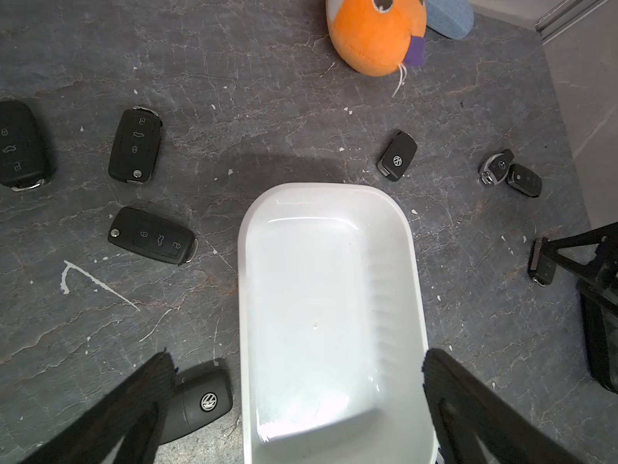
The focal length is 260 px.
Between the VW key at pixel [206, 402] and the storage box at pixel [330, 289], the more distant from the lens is the storage box.
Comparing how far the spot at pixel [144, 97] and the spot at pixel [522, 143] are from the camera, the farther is the spot at pixel [522, 143].
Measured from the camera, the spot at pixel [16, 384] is 18.6 centimeters away.
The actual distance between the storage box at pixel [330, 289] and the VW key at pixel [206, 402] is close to 14.5 centimeters.
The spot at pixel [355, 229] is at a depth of 29.7 centimeters.
